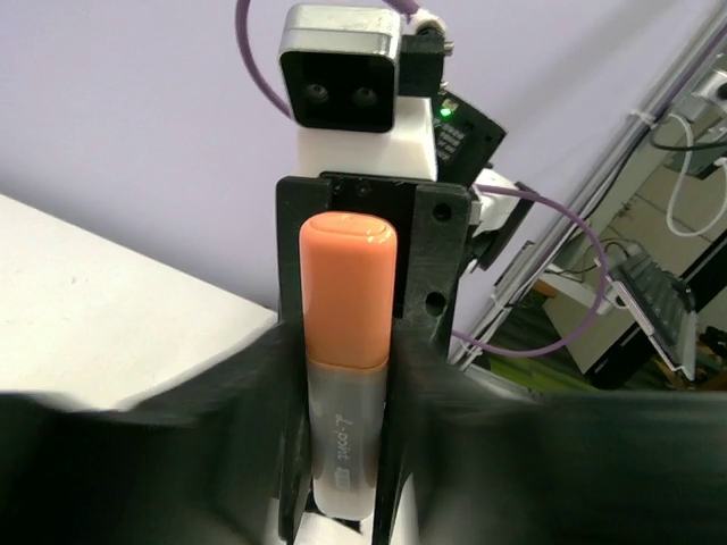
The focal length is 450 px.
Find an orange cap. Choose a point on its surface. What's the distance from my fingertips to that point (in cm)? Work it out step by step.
Where the fingertips would meet: at (345, 326), depth ~ 14.9 cm
Orange cap: at (347, 249), depth ~ 10.0 cm
Ahead = object depth - fingertip depth = 10.0 - 14.9 = -4.9 cm
Right of the fingertips ~ 0.2 cm
Down from the fingertips ~ -2.3 cm
Straight-line distance = sqrt(ahead**2 + right**2 + down**2) = sqrt((-4.9)**2 + 0.2**2 + (-2.3)**2) = 5.4 cm
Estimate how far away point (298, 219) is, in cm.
16.9
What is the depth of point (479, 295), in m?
0.809
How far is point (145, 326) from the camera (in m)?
0.622
